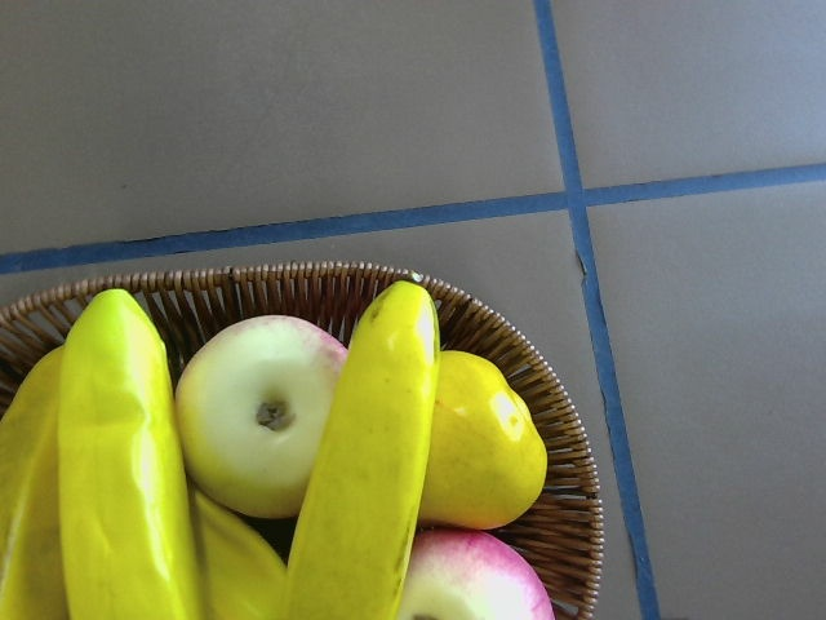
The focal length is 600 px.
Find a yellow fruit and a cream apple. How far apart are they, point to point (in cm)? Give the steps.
Yellow fruit: at (483, 438), depth: about 22.6 cm
Cream apple: at (258, 412), depth: about 22.4 cm
Offset in the image plane: about 8.5 cm
Depth offset = 22.6 - 22.4 = 0.2 cm
Total distance = sqrt(offset in the image plane^2 + depth offset^2) = sqrt(8.5^2 + 0.2^2) = 8.5 cm
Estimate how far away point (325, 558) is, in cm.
18.9
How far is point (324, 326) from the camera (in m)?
0.278
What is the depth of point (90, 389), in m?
0.206
